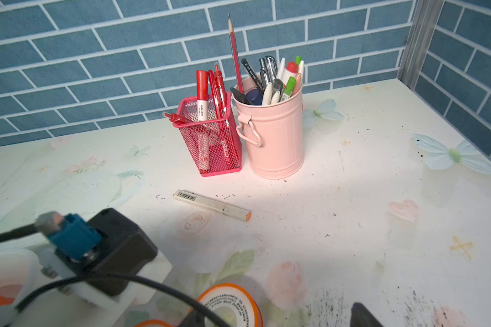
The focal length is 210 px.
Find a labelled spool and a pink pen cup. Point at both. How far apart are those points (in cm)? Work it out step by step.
Labelled spool: at (226, 298), depth ≈ 20.8 cm
Pink pen cup: at (270, 124), depth ≈ 27.2 cm
Offset across the image ≈ 18.3 cm
Depth offset = 27.2 − 20.8 = 6.4 cm
Total distance = √(offset across the image² + depth offset²) = √(18.3² + 6.4²) = 19.4 cm
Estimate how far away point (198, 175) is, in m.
0.371
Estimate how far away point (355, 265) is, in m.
0.243
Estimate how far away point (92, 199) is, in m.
0.366
